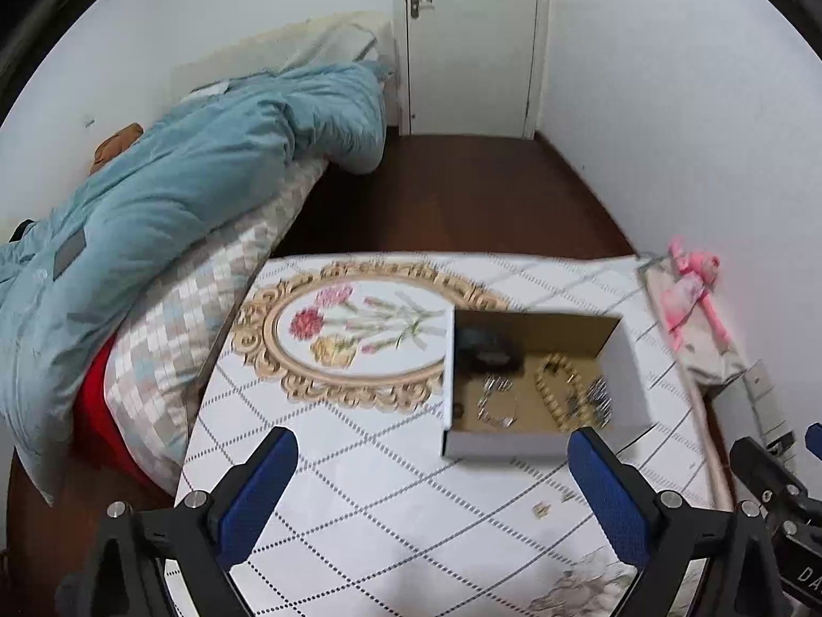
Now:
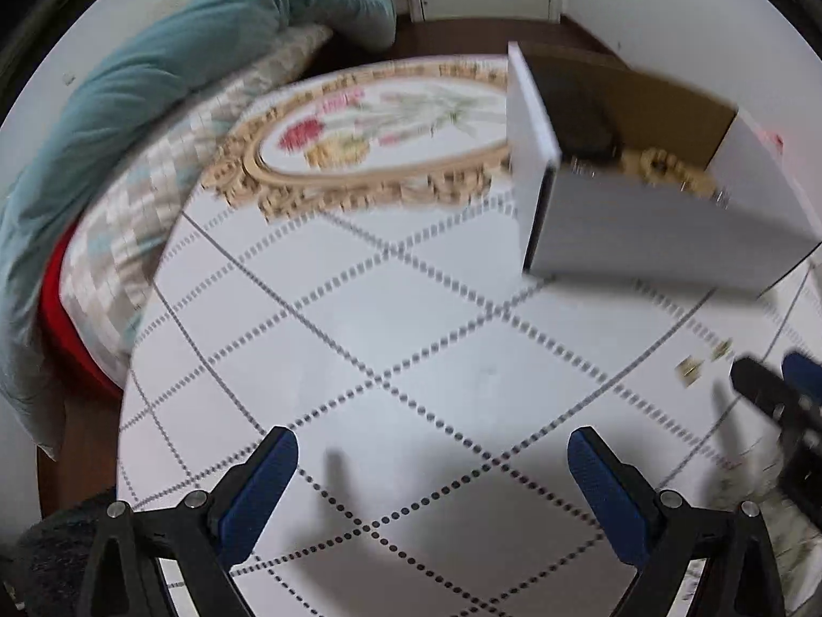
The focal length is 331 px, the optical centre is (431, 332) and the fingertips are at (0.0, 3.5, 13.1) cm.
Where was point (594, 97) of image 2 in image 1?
[500, 334]
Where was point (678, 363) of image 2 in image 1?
[534, 506]
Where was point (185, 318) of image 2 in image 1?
[232, 454]
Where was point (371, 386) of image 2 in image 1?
[356, 513]
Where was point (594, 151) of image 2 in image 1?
[499, 365]
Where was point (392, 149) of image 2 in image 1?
[370, 356]
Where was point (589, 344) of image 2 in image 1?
[476, 496]
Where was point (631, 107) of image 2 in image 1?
[532, 330]
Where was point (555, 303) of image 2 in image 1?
[459, 474]
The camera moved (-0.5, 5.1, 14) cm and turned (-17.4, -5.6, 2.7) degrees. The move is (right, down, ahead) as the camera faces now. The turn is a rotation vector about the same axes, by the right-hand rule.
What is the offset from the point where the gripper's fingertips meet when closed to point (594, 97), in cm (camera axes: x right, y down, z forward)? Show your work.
In image 1: (500, 334)
Lens distortion: too large to triangulate
Depth ≈ 15.1 cm
Right of the camera ≈ 10.3 cm
Down from the camera ≈ -14.9 cm
From the fingertips = (right, down, depth) - fingertips = (10.3, -14.9, 15.1) - (0.0, 3.5, 13.1) = (10.3, -18.4, 2.0) cm
Between the fingers? no
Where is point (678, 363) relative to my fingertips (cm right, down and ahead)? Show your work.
In image 1: (534, 506)
Lens distortion: too large to triangulate
Depth ≈ 13.3 cm
Right of the camera ≈ 12.6 cm
Down from the camera ≈ 1.6 cm
From the fingertips = (right, down, depth) - fingertips = (12.6, 1.6, 13.3) - (0.0, 3.5, 13.1) = (12.6, -1.9, 0.2) cm
Between the fingers? no
